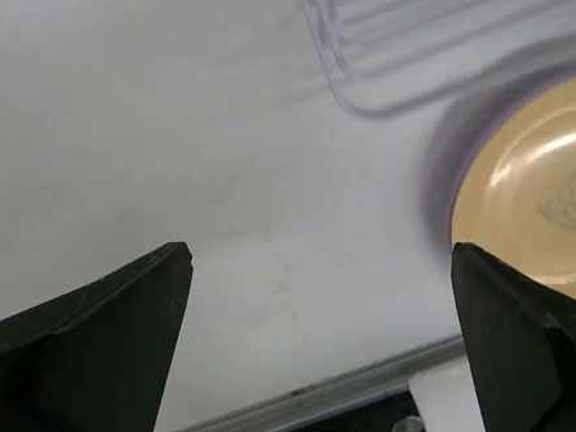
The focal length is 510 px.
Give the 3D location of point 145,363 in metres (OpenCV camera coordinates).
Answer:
(-0.032, 0.033, 0.121)

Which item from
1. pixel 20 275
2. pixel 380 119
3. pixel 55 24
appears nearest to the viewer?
pixel 55 24

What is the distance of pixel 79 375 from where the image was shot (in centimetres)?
9.1

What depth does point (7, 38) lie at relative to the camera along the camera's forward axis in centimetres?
28.0

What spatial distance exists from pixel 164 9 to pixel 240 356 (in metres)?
0.268

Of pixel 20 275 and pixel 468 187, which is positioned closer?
pixel 468 187

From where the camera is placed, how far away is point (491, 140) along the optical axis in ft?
1.033

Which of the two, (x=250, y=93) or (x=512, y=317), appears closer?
(x=512, y=317)

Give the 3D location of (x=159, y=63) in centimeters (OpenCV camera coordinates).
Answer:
(-7.2, -8.6, 29.2)

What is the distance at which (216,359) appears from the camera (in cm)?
42.2

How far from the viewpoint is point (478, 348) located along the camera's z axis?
0.384 feet

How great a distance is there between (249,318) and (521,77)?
0.260 m

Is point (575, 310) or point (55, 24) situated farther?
point (55, 24)

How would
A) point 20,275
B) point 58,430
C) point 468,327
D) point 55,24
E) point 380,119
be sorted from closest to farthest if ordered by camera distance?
point 58,430, point 468,327, point 55,24, point 380,119, point 20,275

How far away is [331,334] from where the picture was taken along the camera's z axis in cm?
41.9

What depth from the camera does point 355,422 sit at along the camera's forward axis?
482 mm

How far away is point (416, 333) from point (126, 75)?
0.299 metres

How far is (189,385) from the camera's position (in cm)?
43.6

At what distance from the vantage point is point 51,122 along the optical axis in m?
0.306

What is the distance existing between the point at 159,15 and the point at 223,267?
0.175 m

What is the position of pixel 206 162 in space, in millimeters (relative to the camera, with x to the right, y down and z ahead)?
(-51, -34, 328)

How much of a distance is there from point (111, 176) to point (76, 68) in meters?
0.068

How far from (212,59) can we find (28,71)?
10.0 centimetres
